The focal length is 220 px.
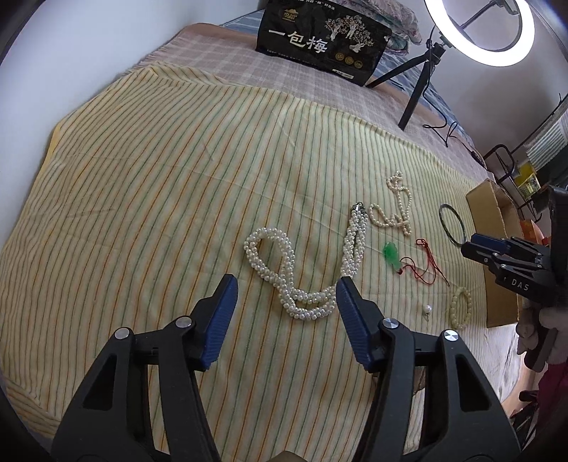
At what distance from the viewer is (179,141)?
0.176 m

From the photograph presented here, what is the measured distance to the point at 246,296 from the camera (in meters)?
0.145

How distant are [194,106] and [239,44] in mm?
244

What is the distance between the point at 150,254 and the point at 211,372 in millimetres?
92

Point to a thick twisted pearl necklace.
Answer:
[287,274]

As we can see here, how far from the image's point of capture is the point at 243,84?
23.8cm

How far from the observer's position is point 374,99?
0.349 metres

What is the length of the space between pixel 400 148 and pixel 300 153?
183 mm

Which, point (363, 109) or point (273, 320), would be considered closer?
point (273, 320)

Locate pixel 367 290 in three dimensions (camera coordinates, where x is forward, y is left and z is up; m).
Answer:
(0.173, -0.071, -0.057)

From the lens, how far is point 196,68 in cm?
22.4

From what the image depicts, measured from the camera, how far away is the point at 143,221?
140 mm

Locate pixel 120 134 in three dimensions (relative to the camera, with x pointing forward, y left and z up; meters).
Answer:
(0.159, 0.164, 0.089)

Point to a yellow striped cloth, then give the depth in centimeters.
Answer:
(142, 178), 15.2 centimeters

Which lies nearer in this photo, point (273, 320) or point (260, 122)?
point (273, 320)

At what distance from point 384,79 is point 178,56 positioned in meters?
0.400

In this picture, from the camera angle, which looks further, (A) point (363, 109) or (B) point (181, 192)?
(A) point (363, 109)

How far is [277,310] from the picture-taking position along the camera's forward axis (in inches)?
5.77

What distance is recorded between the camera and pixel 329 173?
0.705ft
